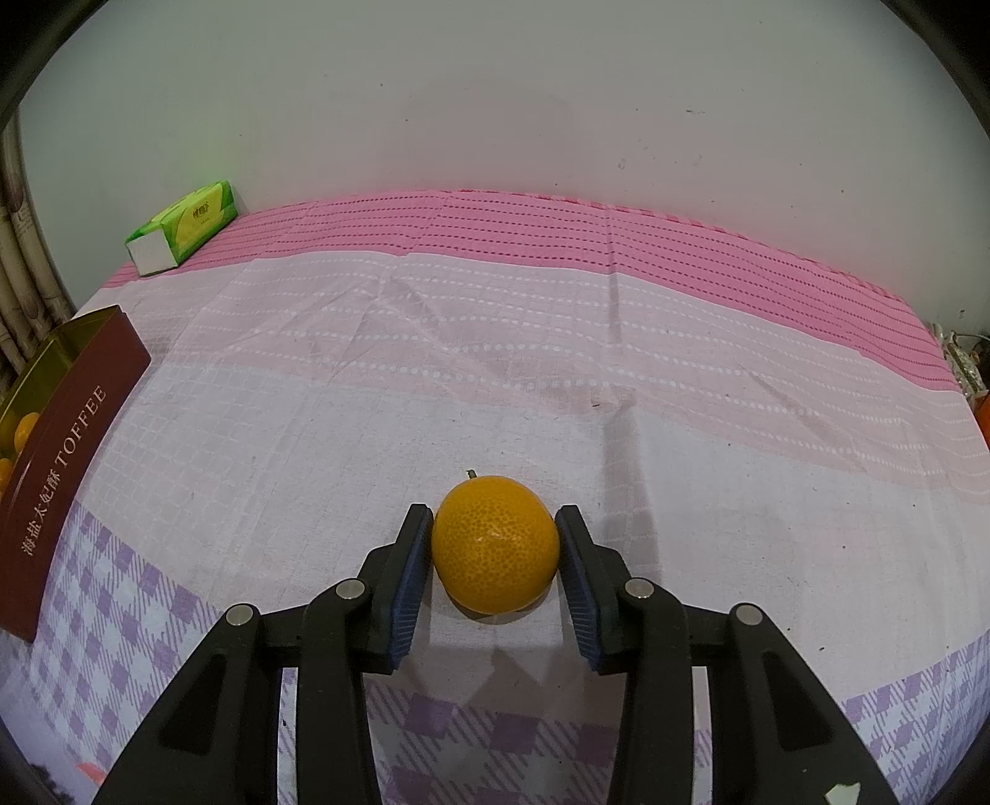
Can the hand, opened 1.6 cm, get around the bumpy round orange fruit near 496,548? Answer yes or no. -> No.
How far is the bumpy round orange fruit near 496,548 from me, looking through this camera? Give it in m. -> 0.091
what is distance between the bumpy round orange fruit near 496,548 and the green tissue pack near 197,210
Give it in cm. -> 49.4
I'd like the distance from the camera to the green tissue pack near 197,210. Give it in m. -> 0.298
